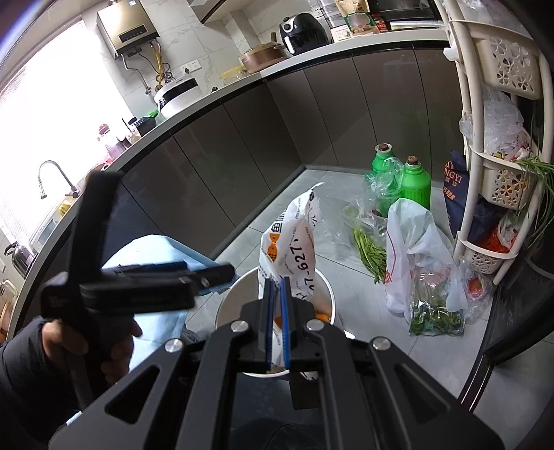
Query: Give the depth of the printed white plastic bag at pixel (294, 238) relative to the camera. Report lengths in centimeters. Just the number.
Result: 14.3
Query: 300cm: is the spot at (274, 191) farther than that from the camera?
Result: No.
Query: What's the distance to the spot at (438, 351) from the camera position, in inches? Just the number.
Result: 17.7
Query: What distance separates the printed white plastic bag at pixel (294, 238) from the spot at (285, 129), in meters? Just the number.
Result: 1.378
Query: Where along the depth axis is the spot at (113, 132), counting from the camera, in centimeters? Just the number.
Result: 87.7
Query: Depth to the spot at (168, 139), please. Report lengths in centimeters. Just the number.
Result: 86.9
